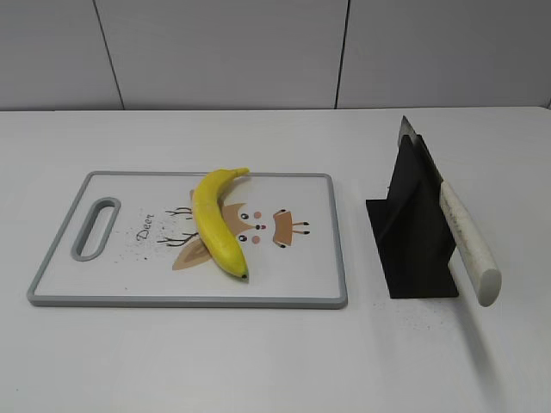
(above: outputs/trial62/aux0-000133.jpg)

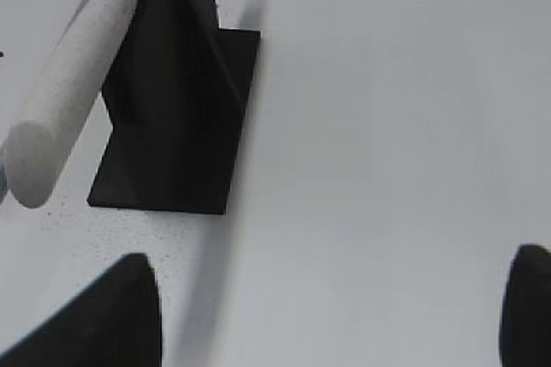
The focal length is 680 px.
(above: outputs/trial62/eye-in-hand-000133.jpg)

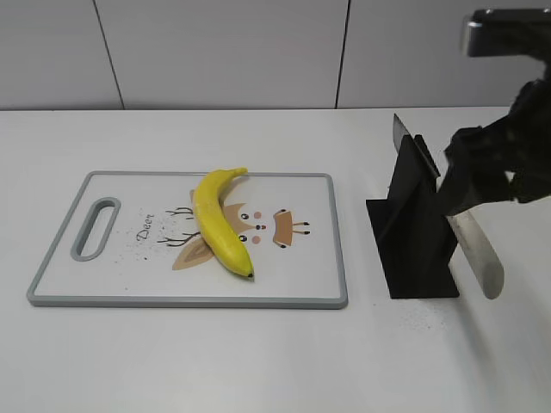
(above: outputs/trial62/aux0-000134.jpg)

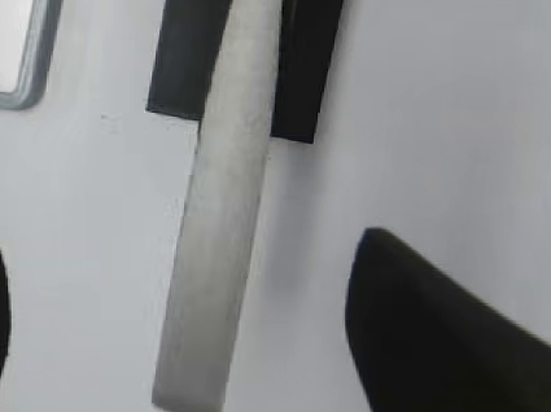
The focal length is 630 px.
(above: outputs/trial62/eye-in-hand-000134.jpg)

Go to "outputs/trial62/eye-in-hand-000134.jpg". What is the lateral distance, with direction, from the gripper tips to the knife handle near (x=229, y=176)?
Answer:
Right: 13mm.
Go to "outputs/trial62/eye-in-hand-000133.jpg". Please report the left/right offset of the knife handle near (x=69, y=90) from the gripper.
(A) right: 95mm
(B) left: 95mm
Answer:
B
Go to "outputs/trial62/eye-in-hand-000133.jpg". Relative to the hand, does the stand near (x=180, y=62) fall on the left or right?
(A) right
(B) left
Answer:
B
